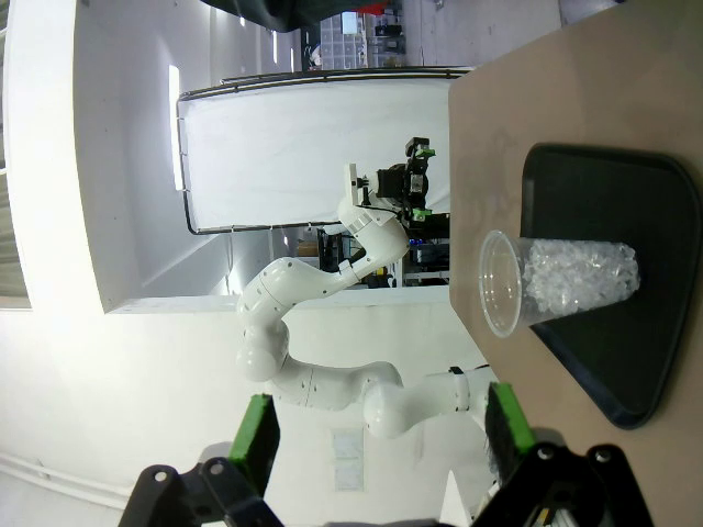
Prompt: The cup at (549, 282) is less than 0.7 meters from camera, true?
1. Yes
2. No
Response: 1

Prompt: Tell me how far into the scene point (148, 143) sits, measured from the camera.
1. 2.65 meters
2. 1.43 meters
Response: 1

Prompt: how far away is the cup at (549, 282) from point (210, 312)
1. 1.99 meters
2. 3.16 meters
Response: 1

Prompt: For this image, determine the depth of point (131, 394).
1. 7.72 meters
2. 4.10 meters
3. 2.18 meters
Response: 3

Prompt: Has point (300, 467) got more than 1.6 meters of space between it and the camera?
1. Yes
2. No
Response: 1

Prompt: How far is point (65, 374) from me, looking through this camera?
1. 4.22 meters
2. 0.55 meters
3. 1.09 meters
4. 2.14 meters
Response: 4

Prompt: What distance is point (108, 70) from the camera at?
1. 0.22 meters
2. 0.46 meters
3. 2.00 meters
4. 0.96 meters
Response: 3

